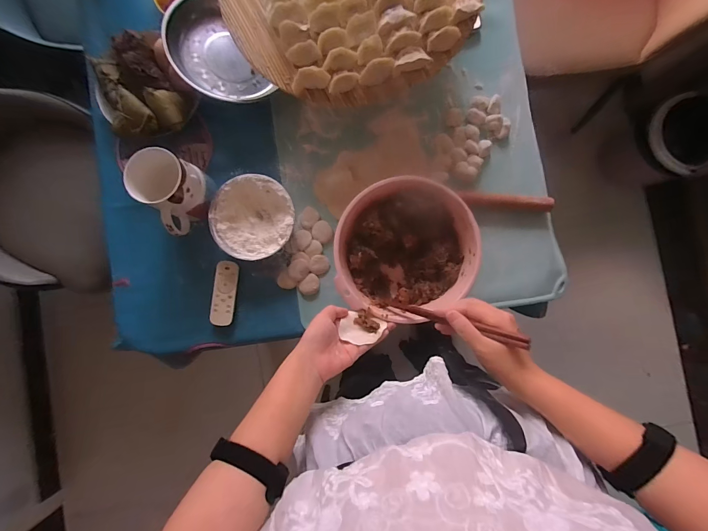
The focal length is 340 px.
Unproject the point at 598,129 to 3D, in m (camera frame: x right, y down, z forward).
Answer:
(0.986, -0.546, 1.362)

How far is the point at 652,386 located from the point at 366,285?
1535 mm

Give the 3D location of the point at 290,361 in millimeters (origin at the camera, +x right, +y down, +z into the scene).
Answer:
(-78, 118, 416)

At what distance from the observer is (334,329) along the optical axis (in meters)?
0.47

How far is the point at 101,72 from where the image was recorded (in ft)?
1.83

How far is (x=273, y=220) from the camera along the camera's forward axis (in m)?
0.58

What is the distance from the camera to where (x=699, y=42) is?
112.1cm

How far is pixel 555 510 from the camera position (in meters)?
0.21

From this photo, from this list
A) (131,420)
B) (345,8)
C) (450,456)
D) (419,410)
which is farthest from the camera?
(131,420)

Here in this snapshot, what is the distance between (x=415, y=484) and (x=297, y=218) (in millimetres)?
456

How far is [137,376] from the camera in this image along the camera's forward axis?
1561mm

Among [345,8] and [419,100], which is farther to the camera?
[419,100]

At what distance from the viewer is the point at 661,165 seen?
1090 millimetres

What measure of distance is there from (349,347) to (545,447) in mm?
250

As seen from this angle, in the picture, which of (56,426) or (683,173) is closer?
(683,173)

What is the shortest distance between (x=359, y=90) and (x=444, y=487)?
1.597 ft

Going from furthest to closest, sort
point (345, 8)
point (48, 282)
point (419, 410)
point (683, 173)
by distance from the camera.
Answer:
point (683, 173), point (48, 282), point (345, 8), point (419, 410)

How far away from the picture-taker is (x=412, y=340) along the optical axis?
1.15 metres

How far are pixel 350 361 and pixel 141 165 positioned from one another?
0.41m

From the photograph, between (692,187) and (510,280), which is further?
(692,187)

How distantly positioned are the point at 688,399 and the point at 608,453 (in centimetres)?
139.9

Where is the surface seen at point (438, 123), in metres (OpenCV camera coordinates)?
(0.150, -0.253, 0.602)

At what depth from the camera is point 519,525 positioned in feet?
0.63
